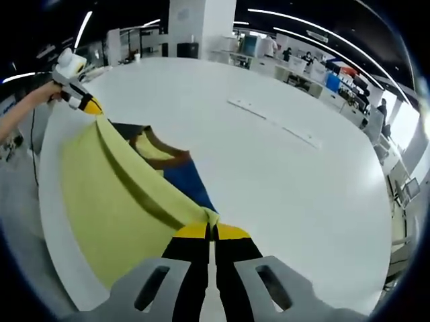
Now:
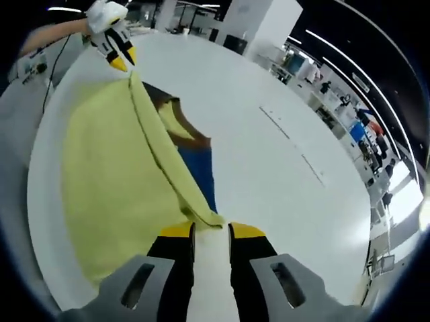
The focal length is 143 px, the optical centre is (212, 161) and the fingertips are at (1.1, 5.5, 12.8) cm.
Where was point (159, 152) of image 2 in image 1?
[143, 183]
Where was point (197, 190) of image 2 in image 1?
[190, 202]
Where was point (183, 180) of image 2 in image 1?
[173, 199]
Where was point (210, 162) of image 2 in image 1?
[196, 171]
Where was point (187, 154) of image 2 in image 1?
[172, 173]
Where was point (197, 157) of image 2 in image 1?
[182, 172]
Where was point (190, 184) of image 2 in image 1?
[180, 200]
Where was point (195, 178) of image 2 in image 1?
[184, 192]
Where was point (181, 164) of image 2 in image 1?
[166, 185]
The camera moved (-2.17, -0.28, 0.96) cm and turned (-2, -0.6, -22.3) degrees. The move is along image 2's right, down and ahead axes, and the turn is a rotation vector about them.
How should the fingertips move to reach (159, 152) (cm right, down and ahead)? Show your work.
Match in image 1: (143, 183)
Lens distortion: too large to triangulate
Estimated depth ≈ 18.1 cm
Right of the camera ≈ -7.1 cm
Down from the camera ≈ -1.2 cm
From the fingertips = (right, down, depth) - fingertips = (-7.1, -1.2, 18.1) - (1.1, 5.5, 12.8) = (-8.2, -6.7, 5.3) cm
Between the fingers? no
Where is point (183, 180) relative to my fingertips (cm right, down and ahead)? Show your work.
Match in image 1: (173, 199)
Lens distortion: too large to triangulate
Estimated depth ≈ 16.6 cm
Right of the camera = (x - centre x) · depth / focal length = (183 - 212) · 16.6 / 143 = -3.4 cm
Down from the camera = (y - centre y) · depth / focal length = (180 - 161) · 16.6 / 143 = 2.2 cm
From the fingertips = (right, down, depth) - fingertips = (-3.4, 2.2, 16.6) - (1.1, 5.5, 12.8) = (-4.5, -3.3, 3.8) cm
Between the fingers? no
